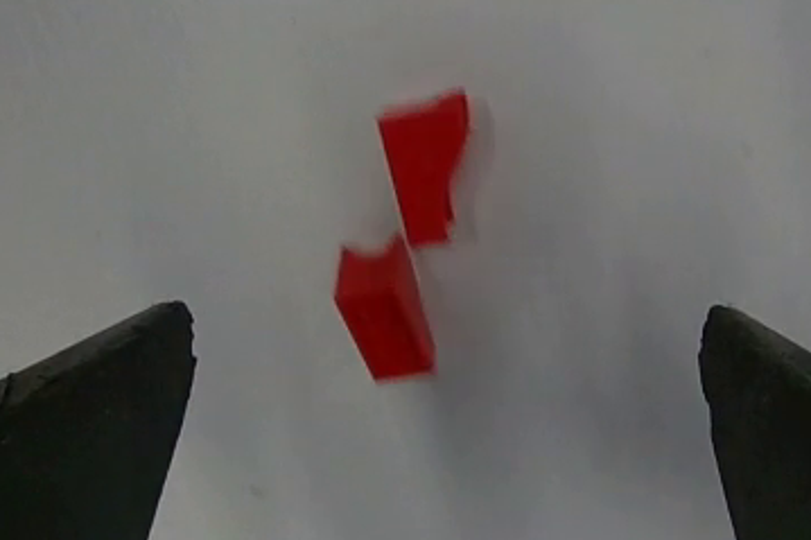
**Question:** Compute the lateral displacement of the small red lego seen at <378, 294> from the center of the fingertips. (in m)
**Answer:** The left-right offset of the small red lego seen at <378, 294> with respect to the end effector is 0.018 meters left.

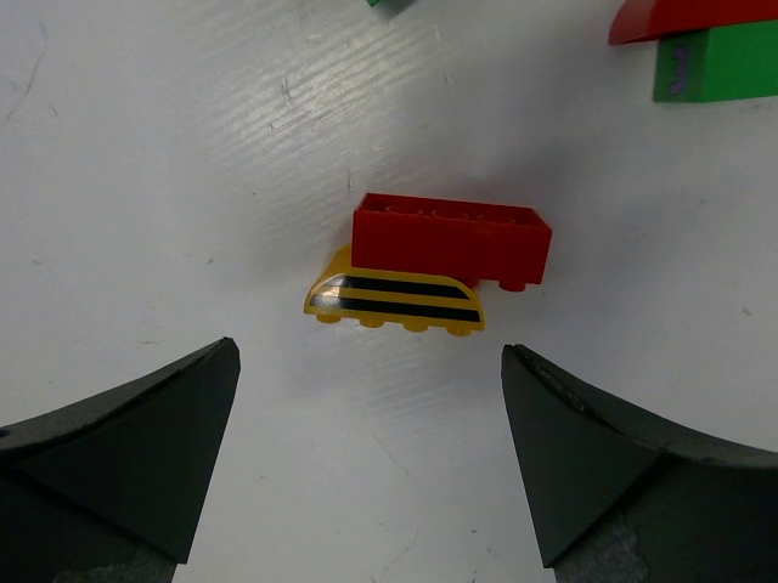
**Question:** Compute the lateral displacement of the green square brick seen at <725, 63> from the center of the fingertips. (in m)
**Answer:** The left-right offset of the green square brick seen at <725, 63> with respect to the end effector is 0.097 meters right.

